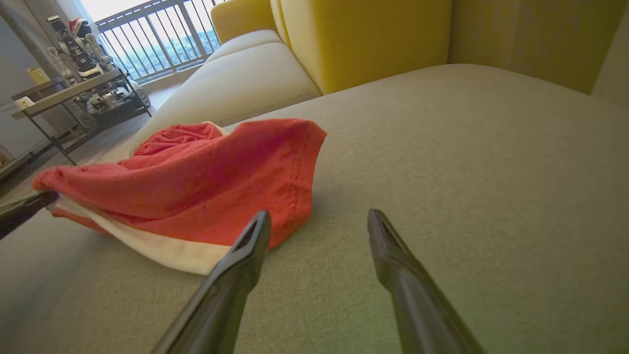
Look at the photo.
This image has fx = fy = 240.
Please report the distance between the lens and the yellow cushion at [363, 34].
(A) 53 cm
(B) 179 cm
(C) 97 cm
(D) 29 cm

A

Please report the distance between the lens and the beige seat at [245, 79].
(A) 34 cm
(B) 54 cm
(C) 84 cm

C

Please report the distance between the lens and the garment at [196, 187].
(A) 21 cm
(B) 35 cm

A

